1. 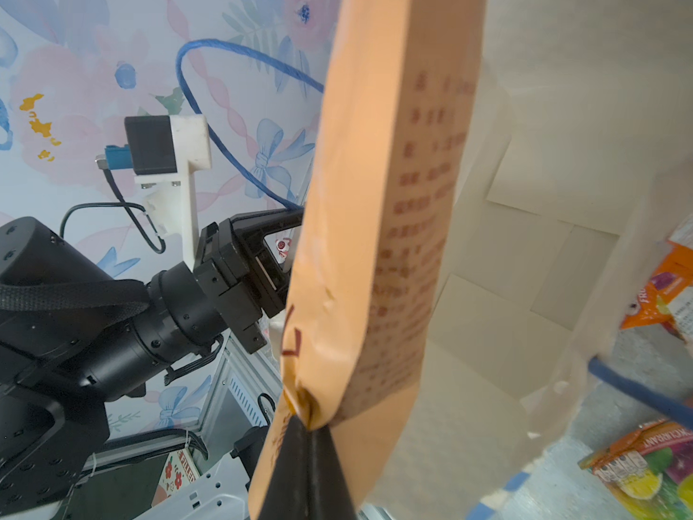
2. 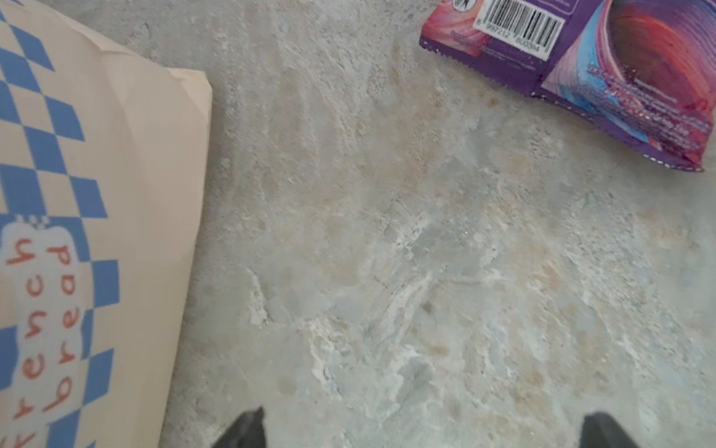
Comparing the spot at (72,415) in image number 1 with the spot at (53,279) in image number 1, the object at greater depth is the spot at (72,415) in image number 1.
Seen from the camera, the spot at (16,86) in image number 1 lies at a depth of 0.317 m.
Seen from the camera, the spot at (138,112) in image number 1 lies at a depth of 0.418 m.
